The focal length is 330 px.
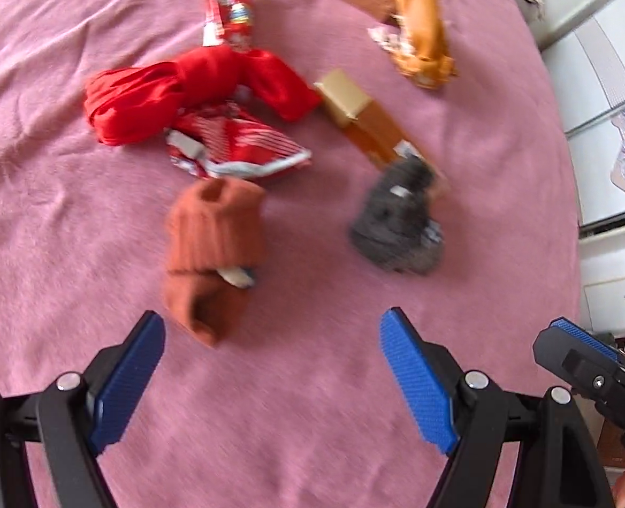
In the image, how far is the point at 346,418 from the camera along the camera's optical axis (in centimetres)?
20.2

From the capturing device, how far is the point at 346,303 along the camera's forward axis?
0.217 m

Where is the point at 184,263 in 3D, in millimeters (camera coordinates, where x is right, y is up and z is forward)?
(-63, -5, 153)

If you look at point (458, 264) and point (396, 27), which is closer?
point (458, 264)

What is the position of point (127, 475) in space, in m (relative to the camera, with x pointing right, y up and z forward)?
(-0.106, -0.139, 0.144)

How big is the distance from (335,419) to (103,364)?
0.164 m

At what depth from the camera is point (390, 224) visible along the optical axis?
0.642 ft

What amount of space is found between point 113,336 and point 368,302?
0.164m

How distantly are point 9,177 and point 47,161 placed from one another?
32 mm

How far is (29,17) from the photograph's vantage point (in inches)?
5.87

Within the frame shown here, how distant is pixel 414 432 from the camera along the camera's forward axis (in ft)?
0.721

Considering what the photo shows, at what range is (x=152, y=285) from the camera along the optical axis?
17.4cm

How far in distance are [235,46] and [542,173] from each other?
0.403 m

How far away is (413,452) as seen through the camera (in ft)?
0.710

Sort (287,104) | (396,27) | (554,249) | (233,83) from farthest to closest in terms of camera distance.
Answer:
(554,249)
(396,27)
(287,104)
(233,83)

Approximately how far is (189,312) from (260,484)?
0.415 ft

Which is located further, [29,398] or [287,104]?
[287,104]

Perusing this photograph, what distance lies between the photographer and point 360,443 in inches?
7.97

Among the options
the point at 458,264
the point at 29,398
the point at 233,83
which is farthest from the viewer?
the point at 458,264

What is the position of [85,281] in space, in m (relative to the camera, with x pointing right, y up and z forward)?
(-0.131, -0.019, 0.158)

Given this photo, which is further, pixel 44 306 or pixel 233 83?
pixel 233 83

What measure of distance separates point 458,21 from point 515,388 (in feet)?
1.595

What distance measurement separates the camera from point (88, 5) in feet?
0.571
